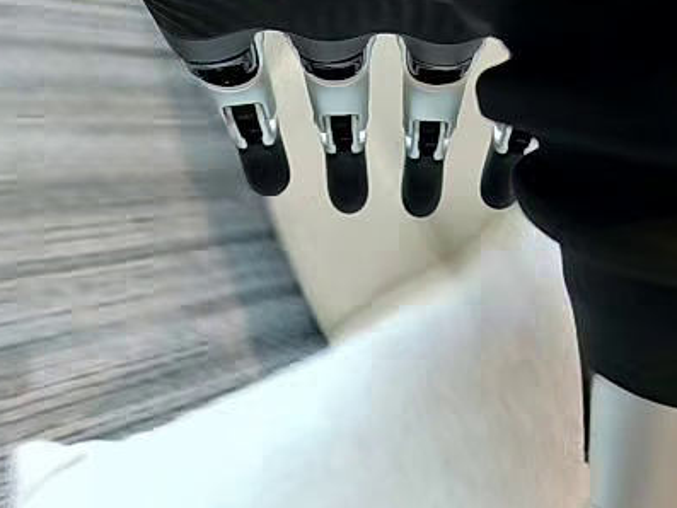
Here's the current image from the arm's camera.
Depth check: is the surface at (411, 92) in front of the surface at (74, 486) from the camera's point of view? Answer in JSON. -> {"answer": true}
Distance, the surface at (358, 29) to the surface at (410, 72) (mm)? Answer in JSON. -> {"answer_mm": 57}
Along the viewing direction, how far away is the surface at (410, 72) (mm)? Answer in JSON. -> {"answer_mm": 146}
Which of the surface at (358, 29) and the surface at (265, 392) is at the front, depth-wise? Answer in JSON. -> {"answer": "surface at (358, 29)"}
How far is the surface at (265, 392) to the surface at (74, 486) (mm)? Answer in JSON. -> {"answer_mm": 121}
